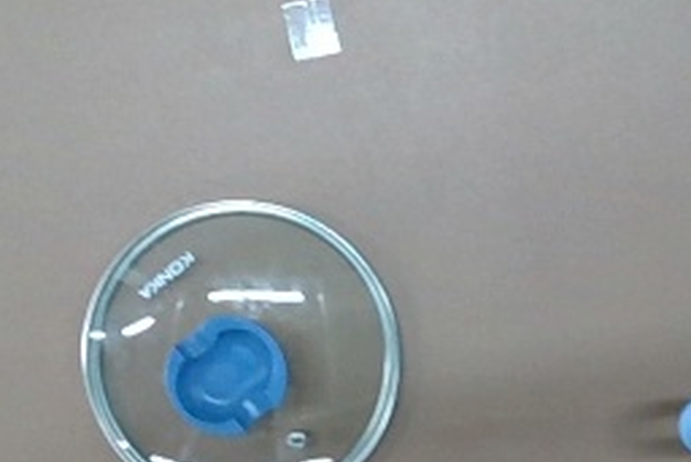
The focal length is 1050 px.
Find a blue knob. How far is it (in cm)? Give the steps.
Position in the image: (230, 366)
Endpoints: (182, 415), (271, 336)
Size in pixels = sqrt((271 - 182)^2 + (415 - 336)^2) = 119 px
Real size ≈ 6.2 cm
Distance = focal length * real size / size in pixels = 1050 * 6.2 / 119 = 54.7 cm
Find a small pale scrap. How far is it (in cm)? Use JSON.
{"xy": [314, 39], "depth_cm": 55.1}
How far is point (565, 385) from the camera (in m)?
0.57
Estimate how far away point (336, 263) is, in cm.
56.6
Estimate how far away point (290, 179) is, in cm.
56.2
